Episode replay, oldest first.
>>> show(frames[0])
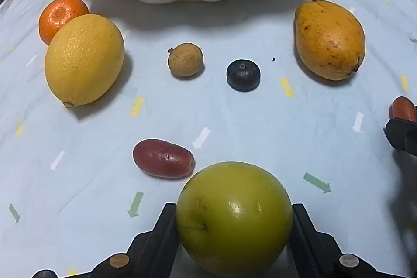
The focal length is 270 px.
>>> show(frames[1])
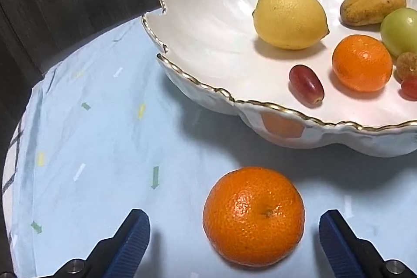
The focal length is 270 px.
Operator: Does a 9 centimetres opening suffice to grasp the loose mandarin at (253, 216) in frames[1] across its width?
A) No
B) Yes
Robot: B
